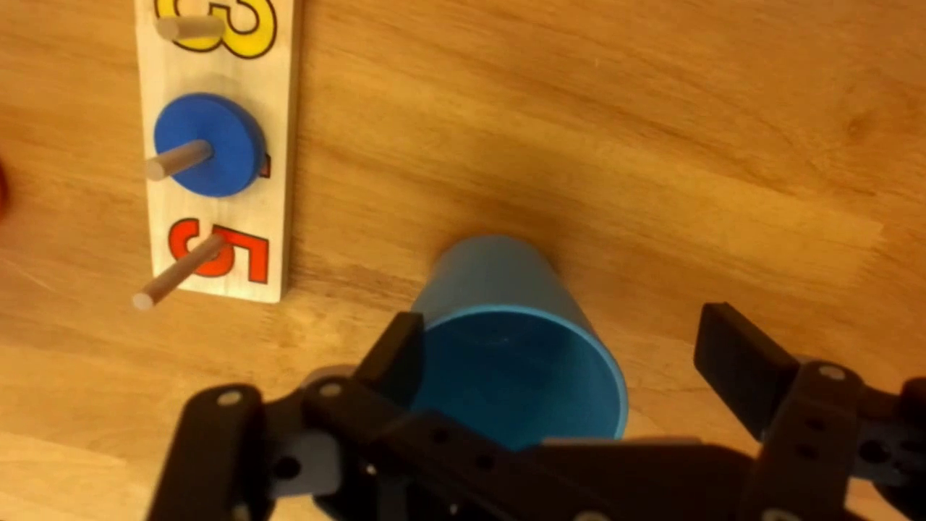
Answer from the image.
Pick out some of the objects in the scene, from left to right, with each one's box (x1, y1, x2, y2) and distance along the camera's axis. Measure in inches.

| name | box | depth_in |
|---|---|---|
| wooden number peg board | [135, 0, 301, 302] | 7.6 |
| blue wooden disc | [154, 93, 266, 198] | 7.6 |
| blue plastic cup | [411, 235, 628, 450] | 9.0 |

